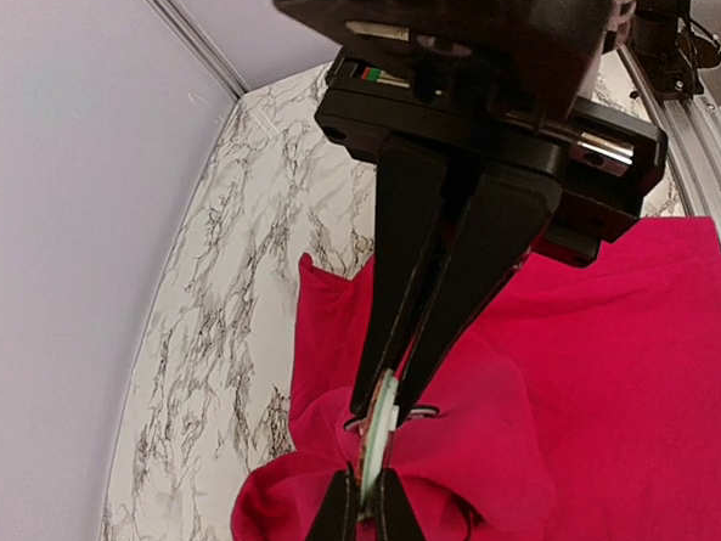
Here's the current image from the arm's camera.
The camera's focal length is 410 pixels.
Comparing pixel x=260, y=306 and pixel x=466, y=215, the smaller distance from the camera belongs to pixel x=466, y=215.
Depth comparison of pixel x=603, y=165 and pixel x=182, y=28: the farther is pixel x=182, y=28.
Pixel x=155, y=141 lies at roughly 642 millimetres from the camera.
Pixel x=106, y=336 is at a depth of 535 millimetres.
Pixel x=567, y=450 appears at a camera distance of 267 millimetres.
